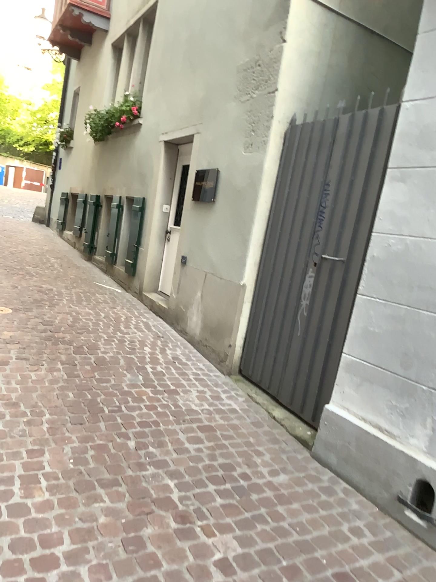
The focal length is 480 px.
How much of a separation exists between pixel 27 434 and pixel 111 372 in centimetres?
105

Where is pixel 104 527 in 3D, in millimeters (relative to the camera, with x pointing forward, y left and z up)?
(1934, 454, -976)

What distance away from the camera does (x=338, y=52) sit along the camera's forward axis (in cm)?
388

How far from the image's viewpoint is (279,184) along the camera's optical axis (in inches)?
149

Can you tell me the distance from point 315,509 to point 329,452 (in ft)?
1.53

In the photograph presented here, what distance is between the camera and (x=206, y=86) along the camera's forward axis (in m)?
4.86

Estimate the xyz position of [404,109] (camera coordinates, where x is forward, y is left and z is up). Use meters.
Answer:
(2.55, -0.99, 0.93)

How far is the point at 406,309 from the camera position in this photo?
8.03ft

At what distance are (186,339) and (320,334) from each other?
6.31 ft

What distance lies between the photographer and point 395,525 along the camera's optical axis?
7.58 feet

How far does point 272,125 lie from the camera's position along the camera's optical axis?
12.2 ft

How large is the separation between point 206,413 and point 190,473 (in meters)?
0.73

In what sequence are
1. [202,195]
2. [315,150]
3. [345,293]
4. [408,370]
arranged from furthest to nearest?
[202,195] > [315,150] > [345,293] > [408,370]

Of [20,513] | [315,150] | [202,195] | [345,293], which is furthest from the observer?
[202,195]

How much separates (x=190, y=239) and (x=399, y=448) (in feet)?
9.96

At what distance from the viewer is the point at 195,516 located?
2111mm

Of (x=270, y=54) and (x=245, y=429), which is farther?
(x=270, y=54)

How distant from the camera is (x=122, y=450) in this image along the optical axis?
2.53 m

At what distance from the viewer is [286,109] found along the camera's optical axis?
373 cm

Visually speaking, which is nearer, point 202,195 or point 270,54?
point 270,54

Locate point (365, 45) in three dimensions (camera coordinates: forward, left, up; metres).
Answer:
(4.02, -1.24, 2.00)

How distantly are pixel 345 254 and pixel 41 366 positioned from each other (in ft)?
7.29

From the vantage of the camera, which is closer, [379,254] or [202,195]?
[379,254]
